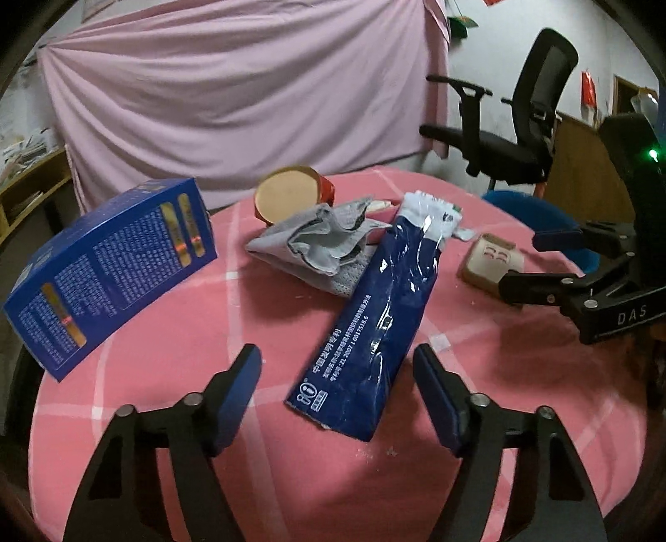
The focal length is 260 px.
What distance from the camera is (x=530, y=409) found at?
0.295 ft

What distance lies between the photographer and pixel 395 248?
0.440 feet

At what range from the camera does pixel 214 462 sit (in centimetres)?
8.3

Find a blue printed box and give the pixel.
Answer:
[112, 271]

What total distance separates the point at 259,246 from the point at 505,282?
139mm

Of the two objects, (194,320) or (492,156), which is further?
(492,156)

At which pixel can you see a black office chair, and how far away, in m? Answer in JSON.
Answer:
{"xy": [520, 124], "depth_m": 0.474}

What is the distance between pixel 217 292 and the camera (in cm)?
16.6

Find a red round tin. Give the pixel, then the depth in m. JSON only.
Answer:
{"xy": [291, 195], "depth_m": 0.161}

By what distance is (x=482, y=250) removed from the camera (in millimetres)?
183

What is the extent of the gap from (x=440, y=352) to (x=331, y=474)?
8.0 centimetres

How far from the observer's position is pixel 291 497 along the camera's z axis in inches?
2.96

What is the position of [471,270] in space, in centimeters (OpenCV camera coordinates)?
(9.6, -0.8, 16.0)

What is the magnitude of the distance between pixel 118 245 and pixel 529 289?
255 mm

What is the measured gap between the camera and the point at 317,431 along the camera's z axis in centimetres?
9.9

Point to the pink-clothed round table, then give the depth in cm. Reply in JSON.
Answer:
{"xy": [163, 375], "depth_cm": 11.4}

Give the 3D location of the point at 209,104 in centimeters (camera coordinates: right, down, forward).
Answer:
(-46.1, -65.5, 69.5)

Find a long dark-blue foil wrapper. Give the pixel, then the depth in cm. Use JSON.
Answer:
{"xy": [374, 316], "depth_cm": 11.7}

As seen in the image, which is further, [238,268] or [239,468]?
[238,268]

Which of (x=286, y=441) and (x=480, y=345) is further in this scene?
(x=480, y=345)

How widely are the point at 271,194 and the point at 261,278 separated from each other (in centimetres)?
5.9

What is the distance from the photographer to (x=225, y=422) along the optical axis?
0.068 meters
